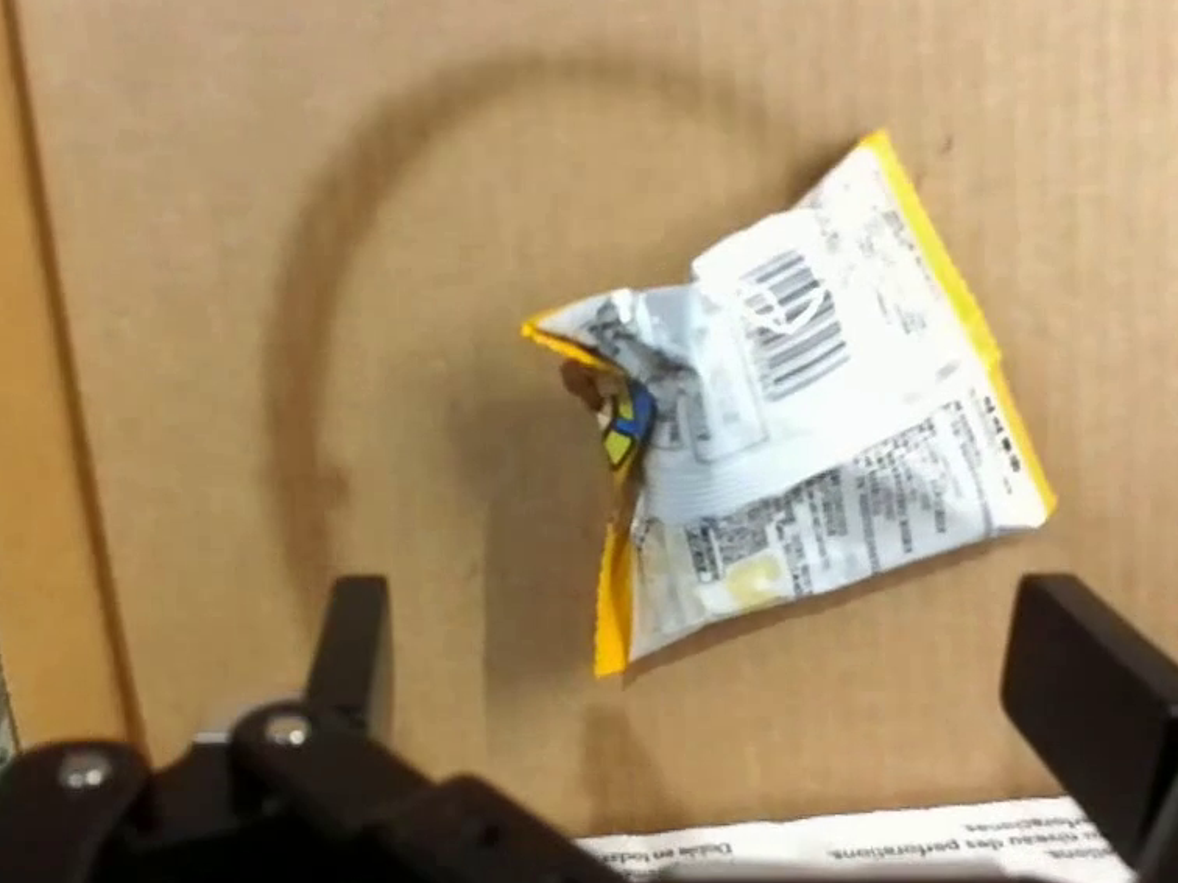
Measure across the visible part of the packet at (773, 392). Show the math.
True span ~ 8.4 cm
Opposite edges: (604, 451), (983, 321)
Span in the image = sqrt((983 - 604)**2 + (451 - 321)**2) = 401 px
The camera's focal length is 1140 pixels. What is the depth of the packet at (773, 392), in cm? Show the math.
Distance from the camera = focal length * true span / span in the image = 1140 * 8.4 / 401 = 23.9 cm
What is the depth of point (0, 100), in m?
0.237
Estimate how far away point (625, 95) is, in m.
0.240
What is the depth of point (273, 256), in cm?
24.8
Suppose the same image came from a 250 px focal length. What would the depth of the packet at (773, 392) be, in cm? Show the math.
Distance from the camera = focal length * true span / span in the image = 250 * 8.4 / 401 = 5.2 cm
